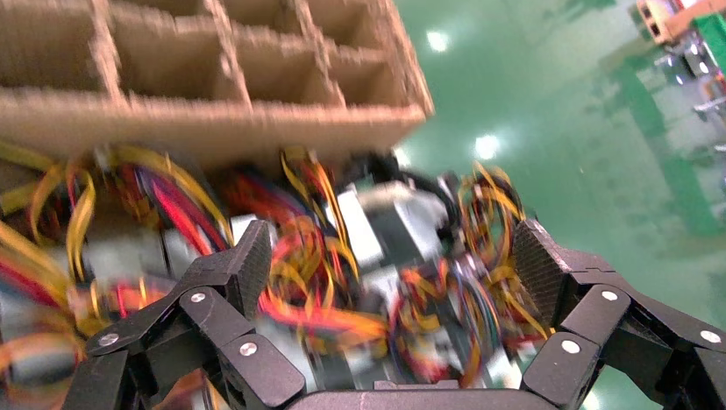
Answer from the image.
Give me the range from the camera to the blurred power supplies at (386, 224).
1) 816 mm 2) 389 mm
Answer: 2
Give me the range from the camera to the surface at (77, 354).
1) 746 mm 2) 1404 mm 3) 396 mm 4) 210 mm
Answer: 4
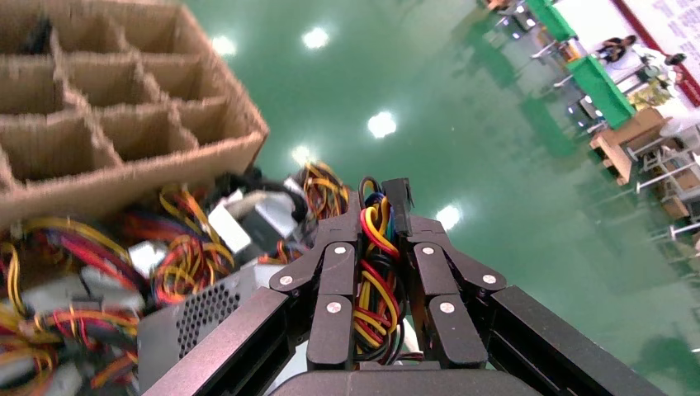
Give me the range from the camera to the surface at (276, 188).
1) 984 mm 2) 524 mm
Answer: 2
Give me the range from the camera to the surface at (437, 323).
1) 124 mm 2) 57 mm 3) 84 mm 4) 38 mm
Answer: 3
